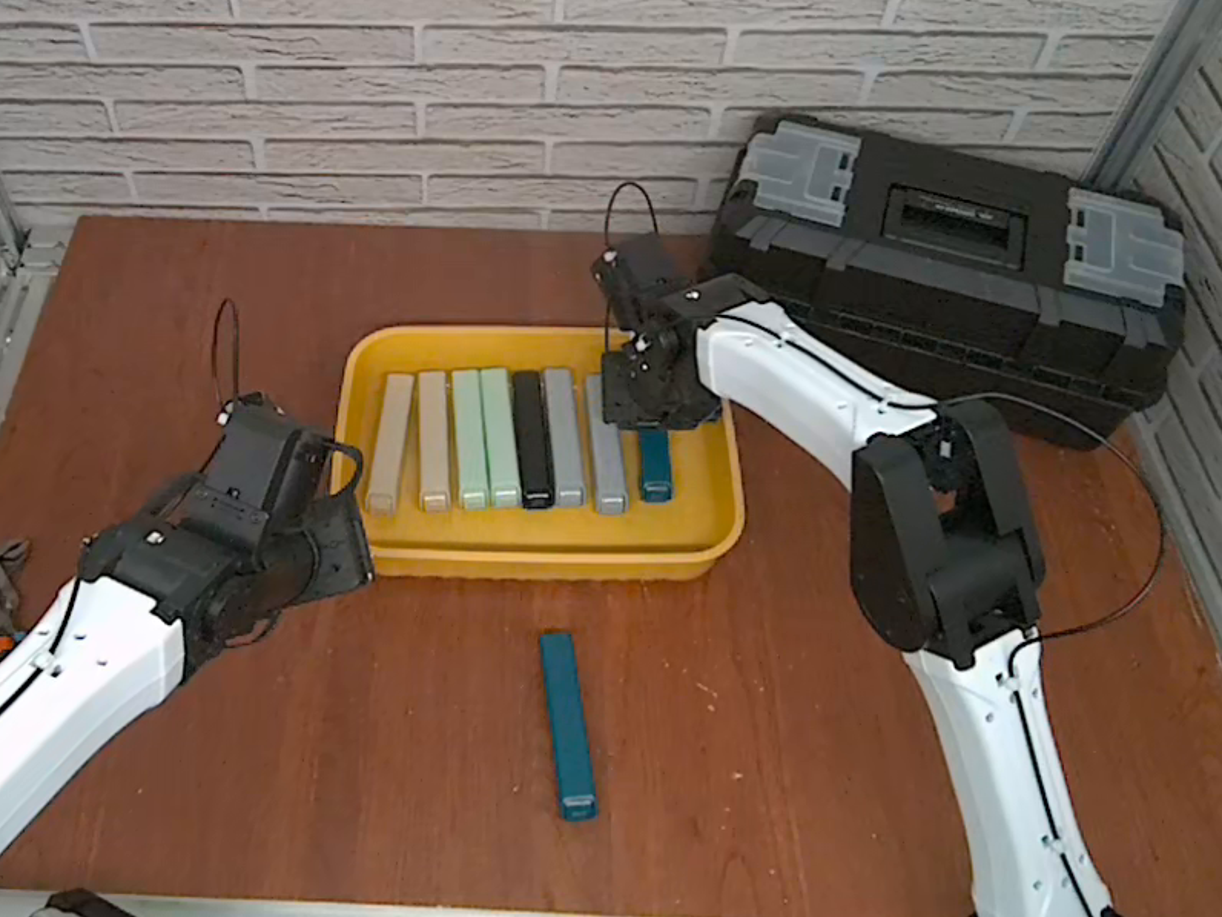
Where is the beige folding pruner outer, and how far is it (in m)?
(395, 401), 1.057 m
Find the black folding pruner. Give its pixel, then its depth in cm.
(527, 395), 106.2 cm
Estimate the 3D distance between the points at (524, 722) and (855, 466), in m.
0.400
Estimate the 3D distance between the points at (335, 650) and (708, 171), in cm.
63.4
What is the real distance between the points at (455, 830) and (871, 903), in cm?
31.0
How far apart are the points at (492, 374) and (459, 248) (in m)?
0.209
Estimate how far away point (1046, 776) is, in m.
0.650
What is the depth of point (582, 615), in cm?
95.6
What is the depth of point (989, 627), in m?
0.643
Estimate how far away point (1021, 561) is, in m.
0.635
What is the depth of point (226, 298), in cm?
118.5
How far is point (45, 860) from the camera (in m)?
0.836
